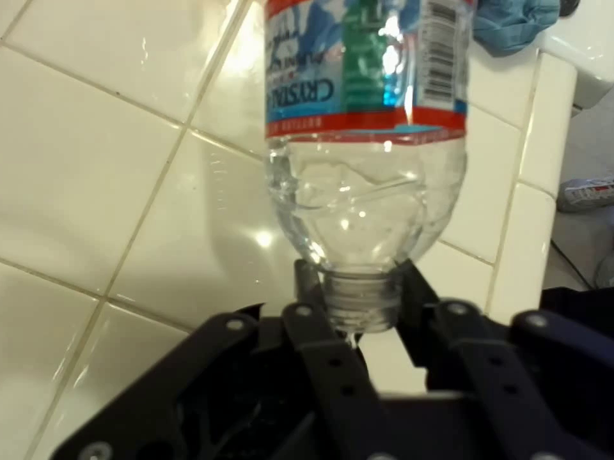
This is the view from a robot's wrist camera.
Between pixel (167, 431) and pixel (398, 85), the one more in the foreground is pixel (167, 431).
Pixel (170, 442) has a depth from the camera of 8.3 cm.
The straight-line distance between pixel (170, 442) and pixel (398, 85) is 10.5 cm.
The estimated distance from pixel (254, 52) to pixel (470, 345) is 25.4 cm.
Seen from the camera, pixel (470, 345) lies at a depth of 10.7 cm.
Pixel (153, 50) sits 28.4 cm from the camera.
The distance from the camera to pixel (462, 284) is 30.9 cm.
